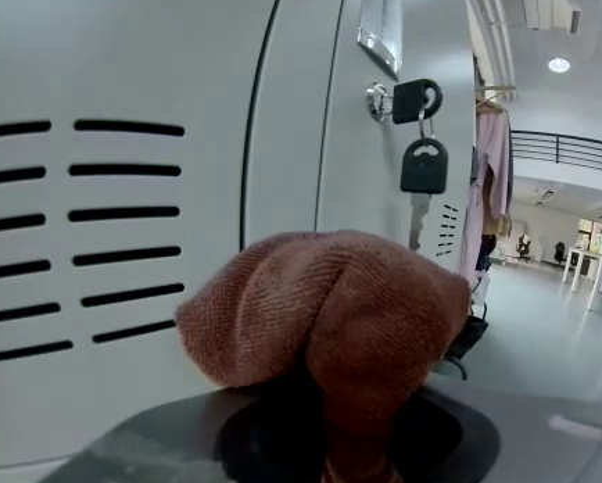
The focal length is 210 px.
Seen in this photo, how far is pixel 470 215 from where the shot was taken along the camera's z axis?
0.766 meters

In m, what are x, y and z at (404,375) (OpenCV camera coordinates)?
(0.034, 0.046, 0.057)

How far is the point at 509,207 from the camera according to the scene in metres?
0.645

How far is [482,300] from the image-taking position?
3.915 feet

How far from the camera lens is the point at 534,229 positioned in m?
3.677

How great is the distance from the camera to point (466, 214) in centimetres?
77.9

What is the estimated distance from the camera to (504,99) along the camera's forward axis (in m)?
2.986

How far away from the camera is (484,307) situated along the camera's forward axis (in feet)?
4.099

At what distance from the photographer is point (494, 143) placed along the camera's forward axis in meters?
0.637

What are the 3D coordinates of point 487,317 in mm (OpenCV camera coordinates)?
(1583, 649, 1286)

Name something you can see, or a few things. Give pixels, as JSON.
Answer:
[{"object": "locker door", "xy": [103, 50]}, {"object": "brown knitted cloth", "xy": [323, 308]}, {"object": "black key", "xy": [423, 164]}]
